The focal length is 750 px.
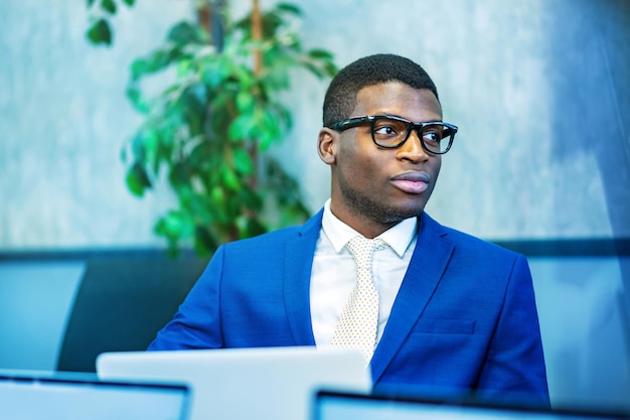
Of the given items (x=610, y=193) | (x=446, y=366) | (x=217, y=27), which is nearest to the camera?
(x=446, y=366)

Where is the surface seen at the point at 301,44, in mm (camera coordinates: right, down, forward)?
(-52, -633, 2861)

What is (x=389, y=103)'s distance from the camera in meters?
1.44

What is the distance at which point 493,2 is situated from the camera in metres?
2.50

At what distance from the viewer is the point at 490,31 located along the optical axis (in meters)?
2.50

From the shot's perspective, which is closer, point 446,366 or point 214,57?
point 446,366

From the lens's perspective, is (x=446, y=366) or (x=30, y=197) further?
(x=30, y=197)

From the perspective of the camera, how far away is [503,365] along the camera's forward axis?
1365mm

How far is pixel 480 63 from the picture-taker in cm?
252

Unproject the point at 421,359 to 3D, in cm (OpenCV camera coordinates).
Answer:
(20, 27, 138)

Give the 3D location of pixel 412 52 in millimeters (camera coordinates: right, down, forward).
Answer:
(339, -548, 2607)

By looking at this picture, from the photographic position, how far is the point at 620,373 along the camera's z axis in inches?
88.0

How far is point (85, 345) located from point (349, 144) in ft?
3.19

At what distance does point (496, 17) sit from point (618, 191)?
71cm

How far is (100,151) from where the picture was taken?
3.07m

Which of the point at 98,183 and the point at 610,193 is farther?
the point at 98,183

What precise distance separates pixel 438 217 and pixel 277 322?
124cm

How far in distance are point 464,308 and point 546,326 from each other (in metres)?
1.05

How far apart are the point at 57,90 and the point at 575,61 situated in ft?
6.72

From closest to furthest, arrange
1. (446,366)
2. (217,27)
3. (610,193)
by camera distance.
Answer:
(446,366) → (610,193) → (217,27)

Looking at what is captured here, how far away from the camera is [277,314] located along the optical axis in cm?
146

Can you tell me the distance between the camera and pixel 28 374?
836 mm

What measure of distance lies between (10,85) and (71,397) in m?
2.68
